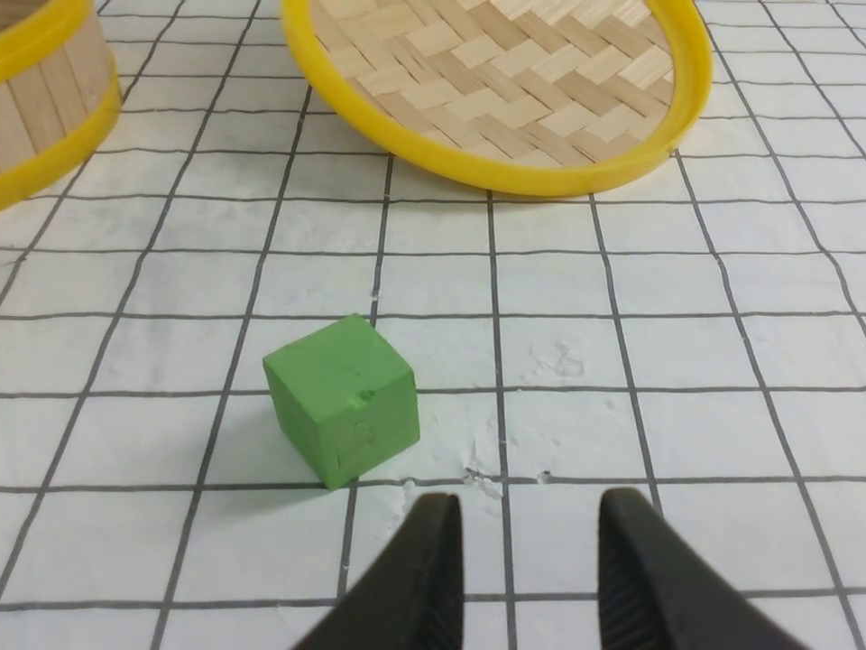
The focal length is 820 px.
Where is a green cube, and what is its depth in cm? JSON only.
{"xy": [344, 394], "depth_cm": 24.2}
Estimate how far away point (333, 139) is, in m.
0.418
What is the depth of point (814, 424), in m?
0.286
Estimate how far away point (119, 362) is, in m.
0.298
